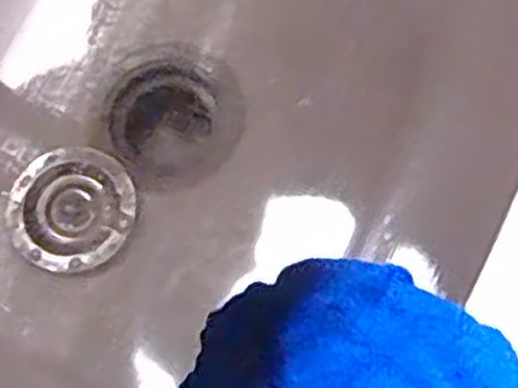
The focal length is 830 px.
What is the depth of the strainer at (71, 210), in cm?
55.0
